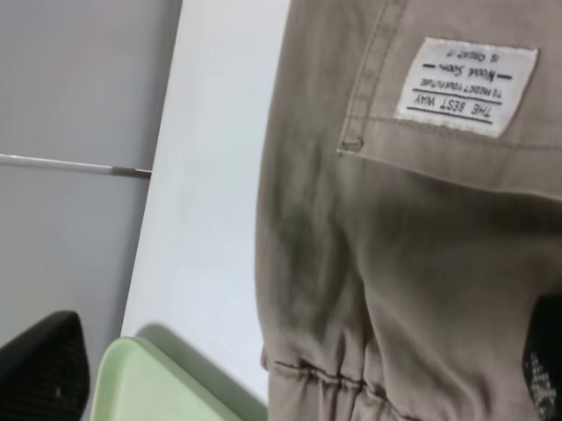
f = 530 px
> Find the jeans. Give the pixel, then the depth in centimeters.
<396, 262>, 16 cm
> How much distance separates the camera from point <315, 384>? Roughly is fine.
Around 18 cm
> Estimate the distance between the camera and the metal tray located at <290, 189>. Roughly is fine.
Metal tray not visible
